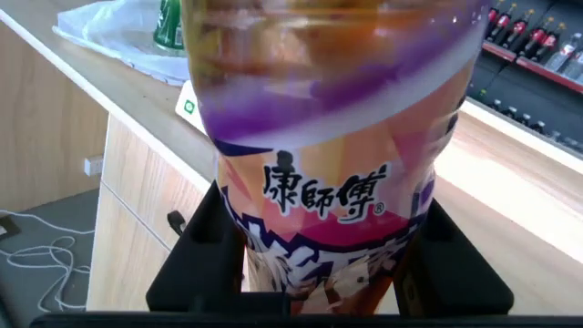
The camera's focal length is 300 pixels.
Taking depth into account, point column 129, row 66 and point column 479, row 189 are 74.6 centimeters apart.
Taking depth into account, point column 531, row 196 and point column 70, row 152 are 167.8 centimeters apart.
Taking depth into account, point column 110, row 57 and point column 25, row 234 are 129.1 centimeters apart.
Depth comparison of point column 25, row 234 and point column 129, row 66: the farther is point column 25, row 234.
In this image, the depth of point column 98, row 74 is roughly 45.4 centimeters.
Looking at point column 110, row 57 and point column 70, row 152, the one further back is point column 70, row 152.
